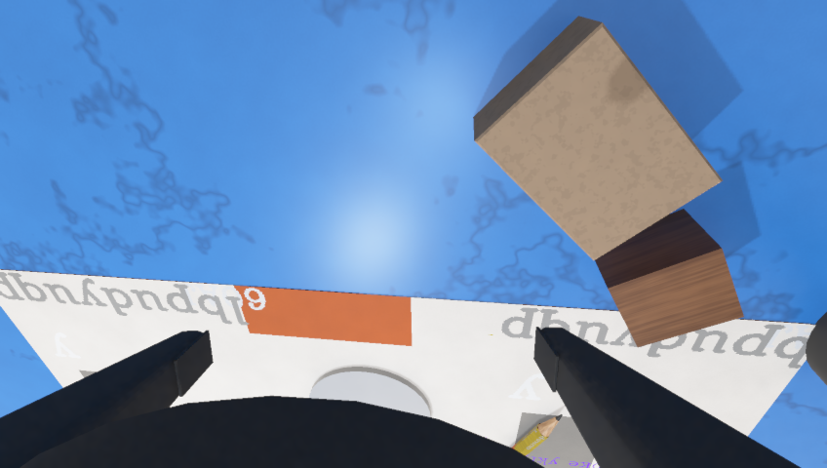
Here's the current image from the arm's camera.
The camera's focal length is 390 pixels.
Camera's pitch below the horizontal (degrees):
57
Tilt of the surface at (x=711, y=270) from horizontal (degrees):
0
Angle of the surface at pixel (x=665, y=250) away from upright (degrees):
0
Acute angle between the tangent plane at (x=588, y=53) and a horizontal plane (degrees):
0
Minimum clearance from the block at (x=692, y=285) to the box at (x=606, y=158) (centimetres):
1.6
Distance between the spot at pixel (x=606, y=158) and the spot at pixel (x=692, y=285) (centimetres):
7.2
